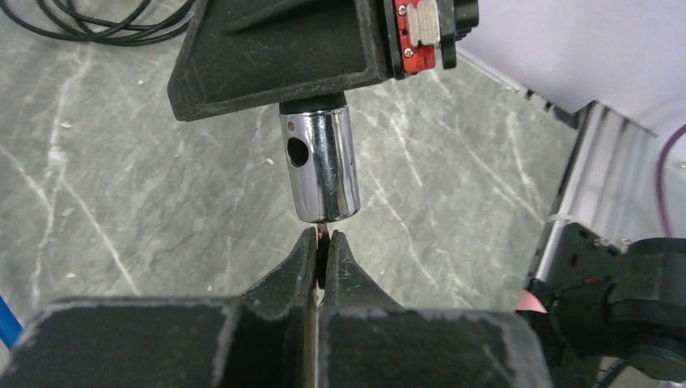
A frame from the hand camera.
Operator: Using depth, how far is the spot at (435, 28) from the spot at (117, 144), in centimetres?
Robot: 33.1 centimetres
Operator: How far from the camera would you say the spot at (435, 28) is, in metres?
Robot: 0.085 metres
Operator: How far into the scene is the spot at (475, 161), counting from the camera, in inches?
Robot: 15.4 inches
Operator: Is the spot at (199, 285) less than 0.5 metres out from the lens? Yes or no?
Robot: Yes
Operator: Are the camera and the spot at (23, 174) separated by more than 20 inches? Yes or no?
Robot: No
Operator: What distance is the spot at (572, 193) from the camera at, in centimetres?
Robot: 40.0 centimetres
